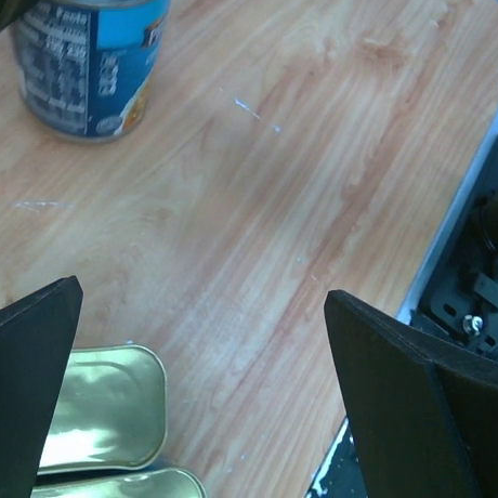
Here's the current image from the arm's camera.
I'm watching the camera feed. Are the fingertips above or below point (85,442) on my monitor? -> above
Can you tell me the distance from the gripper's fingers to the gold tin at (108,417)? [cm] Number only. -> 8.7
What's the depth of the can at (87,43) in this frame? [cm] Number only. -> 19.4
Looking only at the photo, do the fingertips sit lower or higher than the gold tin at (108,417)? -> higher
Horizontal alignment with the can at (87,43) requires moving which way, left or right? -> left
